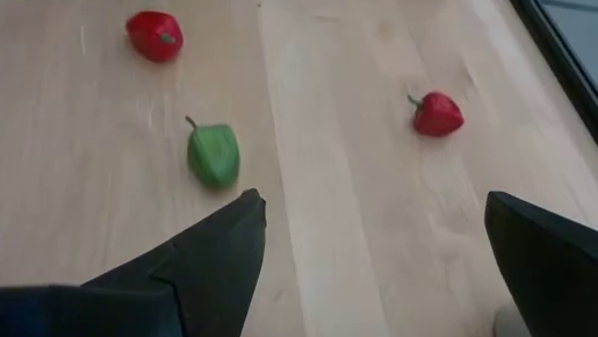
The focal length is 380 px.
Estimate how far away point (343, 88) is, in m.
0.291
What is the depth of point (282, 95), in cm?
27.0
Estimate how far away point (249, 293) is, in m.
0.091
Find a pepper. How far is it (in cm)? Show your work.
Position in the image: (439, 119)
Edge pixels: (413, 118), (459, 109)
Span in pixels = sqrt((459 - 413)^2 + (118 - 109)^2) = 47 px
Physical span ≈ 3.4 cm
Depth = focal length * physical span / span in pixels = 380 * 3.4 / 47 = 27.5 cm
